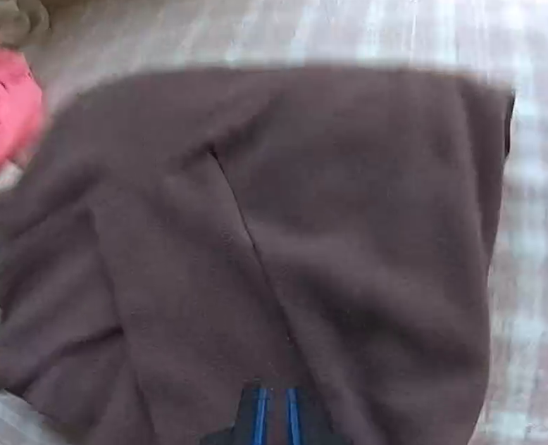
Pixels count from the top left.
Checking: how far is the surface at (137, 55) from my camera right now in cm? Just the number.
35.5
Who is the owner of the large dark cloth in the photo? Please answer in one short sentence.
The photo does not show who owns the cloth, so I cannot tell.
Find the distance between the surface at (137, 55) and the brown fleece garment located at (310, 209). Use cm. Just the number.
26.3
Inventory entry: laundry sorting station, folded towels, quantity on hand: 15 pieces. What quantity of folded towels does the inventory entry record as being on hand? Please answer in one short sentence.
The inventory entry records 15 pieces on hand.
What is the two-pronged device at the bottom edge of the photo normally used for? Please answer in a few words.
Gripping and picking up objects.
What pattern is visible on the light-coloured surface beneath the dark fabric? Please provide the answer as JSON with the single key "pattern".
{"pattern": "plaid"}
